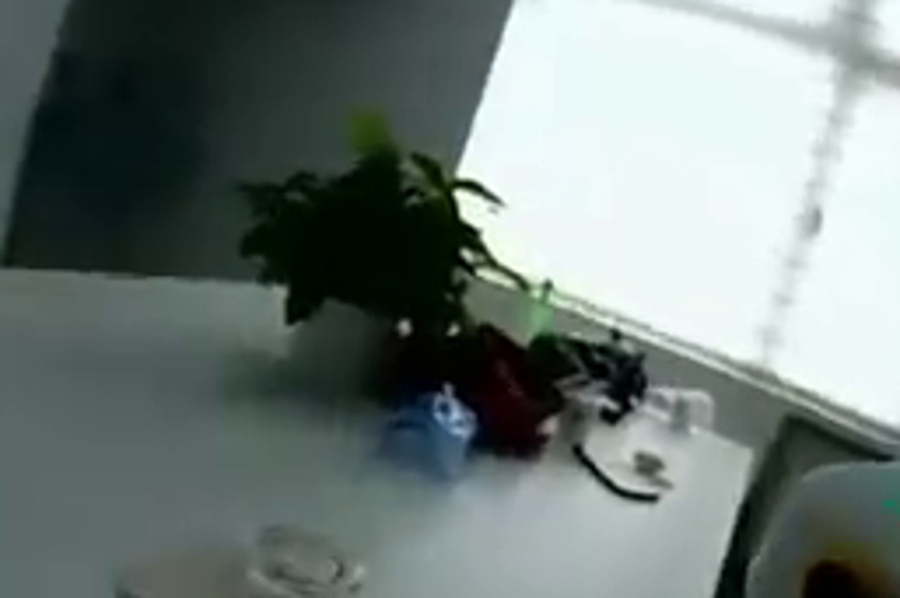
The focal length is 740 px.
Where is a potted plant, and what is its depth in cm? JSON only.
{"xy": [372, 250], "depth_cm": 99.2}
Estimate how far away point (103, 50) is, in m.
2.994
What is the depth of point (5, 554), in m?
0.430
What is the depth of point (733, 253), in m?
2.199
